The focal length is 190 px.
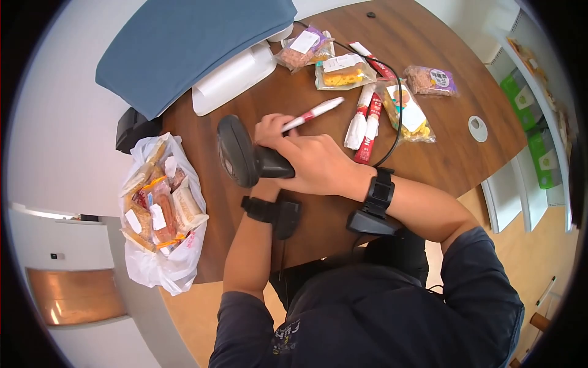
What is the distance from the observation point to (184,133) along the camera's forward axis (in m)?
0.458

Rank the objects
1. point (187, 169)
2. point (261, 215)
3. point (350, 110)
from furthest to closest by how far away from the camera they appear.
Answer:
point (187, 169) → point (350, 110) → point (261, 215)

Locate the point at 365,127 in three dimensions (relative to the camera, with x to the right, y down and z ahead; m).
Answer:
(0.123, -0.096, 0.310)

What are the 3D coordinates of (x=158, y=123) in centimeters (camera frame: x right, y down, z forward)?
(-44.4, -18.7, 46.8)

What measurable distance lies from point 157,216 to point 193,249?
0.112 metres

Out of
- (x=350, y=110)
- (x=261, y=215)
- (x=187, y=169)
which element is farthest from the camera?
(x=187, y=169)

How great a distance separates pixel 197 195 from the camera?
1.304 ft

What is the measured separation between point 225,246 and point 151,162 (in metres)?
0.305

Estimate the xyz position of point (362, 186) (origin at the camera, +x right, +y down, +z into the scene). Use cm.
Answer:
(8.9, 0.6, 24.4)

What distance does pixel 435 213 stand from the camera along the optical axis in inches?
8.39

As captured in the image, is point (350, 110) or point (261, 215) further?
point (350, 110)

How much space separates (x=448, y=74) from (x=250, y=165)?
17.06 inches

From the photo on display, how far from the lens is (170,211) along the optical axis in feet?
1.142

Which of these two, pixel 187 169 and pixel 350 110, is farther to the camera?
pixel 187 169

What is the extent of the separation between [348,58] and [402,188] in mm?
272

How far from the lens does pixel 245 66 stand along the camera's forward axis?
398 mm

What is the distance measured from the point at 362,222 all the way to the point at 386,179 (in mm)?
68

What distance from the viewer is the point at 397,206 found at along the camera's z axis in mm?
234

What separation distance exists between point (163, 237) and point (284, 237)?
11.28 inches

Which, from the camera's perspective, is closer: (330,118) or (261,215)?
(261,215)

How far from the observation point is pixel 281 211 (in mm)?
309

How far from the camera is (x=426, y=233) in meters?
0.224

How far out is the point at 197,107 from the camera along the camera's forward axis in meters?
0.440
